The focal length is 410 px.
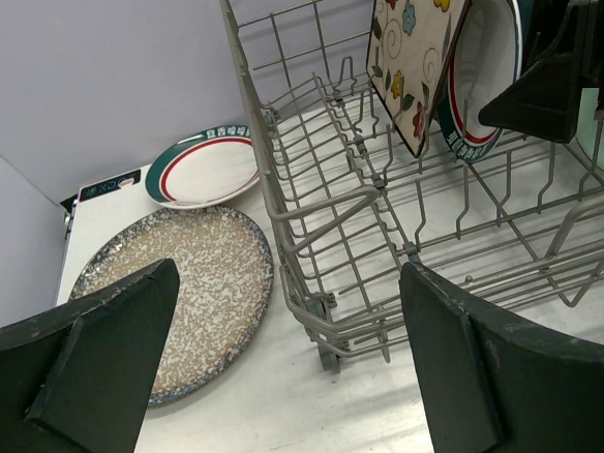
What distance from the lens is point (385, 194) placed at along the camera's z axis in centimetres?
50.2

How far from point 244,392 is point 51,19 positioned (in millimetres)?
501

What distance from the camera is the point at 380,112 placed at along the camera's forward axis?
60.9cm

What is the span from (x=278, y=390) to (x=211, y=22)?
0.47 metres

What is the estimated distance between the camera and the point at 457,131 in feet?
1.42

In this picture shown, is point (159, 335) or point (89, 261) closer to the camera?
point (159, 335)

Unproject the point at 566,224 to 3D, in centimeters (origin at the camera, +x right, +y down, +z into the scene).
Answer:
(15.6, -0.1, 23.8)

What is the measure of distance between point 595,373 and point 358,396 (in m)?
0.37

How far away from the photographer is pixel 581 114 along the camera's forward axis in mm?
449

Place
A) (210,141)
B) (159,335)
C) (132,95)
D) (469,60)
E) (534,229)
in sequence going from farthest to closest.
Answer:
(210,141) > (132,95) > (534,229) > (469,60) > (159,335)

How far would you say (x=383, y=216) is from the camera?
0.51m

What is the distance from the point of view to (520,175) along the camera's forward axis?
0.49m

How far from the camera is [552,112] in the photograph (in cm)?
30.5

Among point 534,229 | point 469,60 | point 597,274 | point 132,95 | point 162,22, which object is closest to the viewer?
point 597,274

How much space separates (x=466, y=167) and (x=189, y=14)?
40.9 centimetres

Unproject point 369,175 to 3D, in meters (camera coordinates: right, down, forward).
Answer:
(0.086, -0.065, 0.519)

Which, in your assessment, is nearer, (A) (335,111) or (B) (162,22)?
(B) (162,22)

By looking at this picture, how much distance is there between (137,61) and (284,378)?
1.513ft

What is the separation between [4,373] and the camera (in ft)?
0.21

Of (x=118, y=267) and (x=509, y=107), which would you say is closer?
(x=509, y=107)

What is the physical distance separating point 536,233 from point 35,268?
2.202 ft

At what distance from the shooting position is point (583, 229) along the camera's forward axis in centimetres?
43.1

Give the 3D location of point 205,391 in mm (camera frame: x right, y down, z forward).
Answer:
(-102, 174, 427)
